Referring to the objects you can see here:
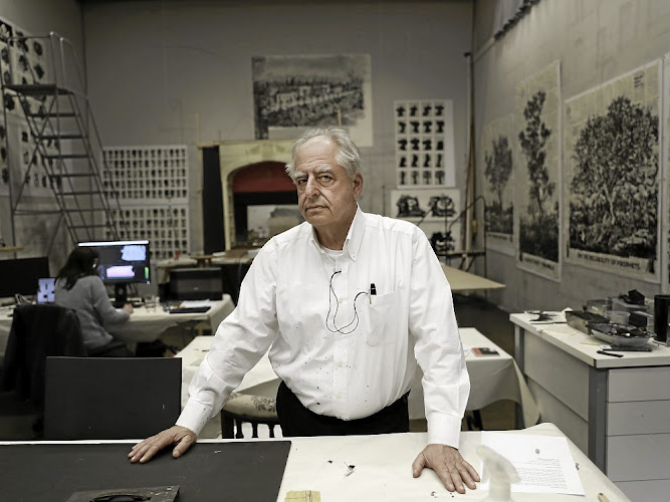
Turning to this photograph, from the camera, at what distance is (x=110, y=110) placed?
9.02 metres

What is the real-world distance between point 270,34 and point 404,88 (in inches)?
88.0

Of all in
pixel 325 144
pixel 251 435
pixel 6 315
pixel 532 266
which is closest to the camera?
pixel 325 144

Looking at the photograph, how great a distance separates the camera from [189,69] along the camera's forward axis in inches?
353

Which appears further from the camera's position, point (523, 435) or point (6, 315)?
point (6, 315)

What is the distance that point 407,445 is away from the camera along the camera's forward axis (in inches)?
63.3

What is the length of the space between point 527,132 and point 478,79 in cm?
253

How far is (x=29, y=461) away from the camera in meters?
1.56

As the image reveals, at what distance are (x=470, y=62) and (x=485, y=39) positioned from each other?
771 millimetres

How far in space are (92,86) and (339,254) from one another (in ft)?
28.0

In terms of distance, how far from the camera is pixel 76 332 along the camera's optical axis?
11.9 ft

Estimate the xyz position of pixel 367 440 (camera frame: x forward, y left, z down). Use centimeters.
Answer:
(164, -9, 54)

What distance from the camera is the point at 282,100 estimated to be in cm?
899

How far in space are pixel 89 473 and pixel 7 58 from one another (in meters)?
6.84

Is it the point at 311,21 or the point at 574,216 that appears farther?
the point at 311,21

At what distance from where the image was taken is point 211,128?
9037 millimetres

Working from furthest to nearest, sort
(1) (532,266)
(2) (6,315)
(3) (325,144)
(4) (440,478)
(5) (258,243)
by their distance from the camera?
(5) (258,243)
(1) (532,266)
(2) (6,315)
(3) (325,144)
(4) (440,478)

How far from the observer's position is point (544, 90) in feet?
19.2

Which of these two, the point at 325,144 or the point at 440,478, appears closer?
the point at 440,478

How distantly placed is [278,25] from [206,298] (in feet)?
18.1

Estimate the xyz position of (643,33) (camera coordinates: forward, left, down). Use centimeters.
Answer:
(400, -217, -153)

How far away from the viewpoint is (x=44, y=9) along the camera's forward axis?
308 inches

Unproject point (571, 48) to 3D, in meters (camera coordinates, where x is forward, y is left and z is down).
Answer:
(5.26, -2.18, -1.87)
